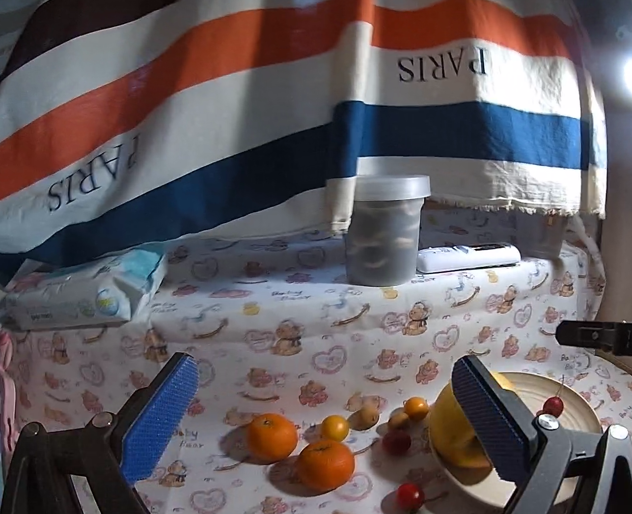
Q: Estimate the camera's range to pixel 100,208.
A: 0.244 m
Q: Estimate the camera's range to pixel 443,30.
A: 0.255 m
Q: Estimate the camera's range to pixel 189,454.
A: 0.248 m
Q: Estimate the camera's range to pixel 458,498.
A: 0.173 m
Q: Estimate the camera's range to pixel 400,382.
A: 0.307 m
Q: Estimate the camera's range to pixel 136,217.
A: 0.255 m
